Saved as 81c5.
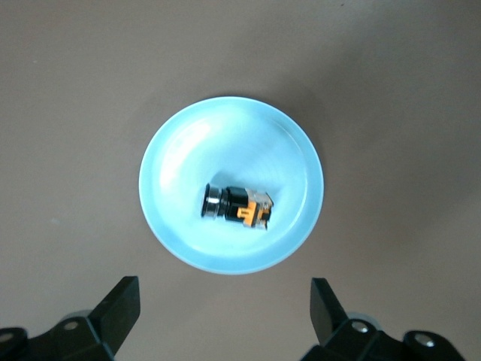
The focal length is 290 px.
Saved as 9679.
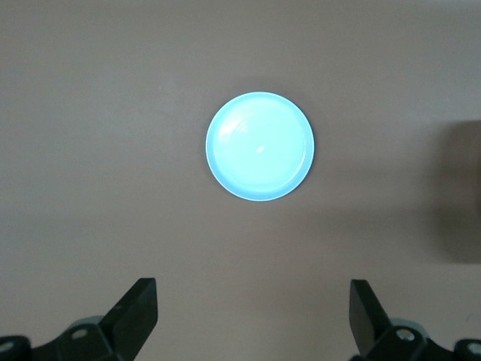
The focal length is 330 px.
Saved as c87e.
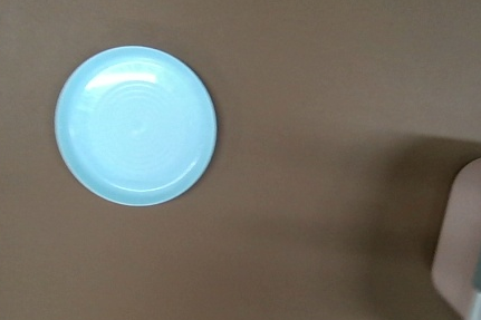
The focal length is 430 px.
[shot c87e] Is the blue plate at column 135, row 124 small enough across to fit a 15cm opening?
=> no
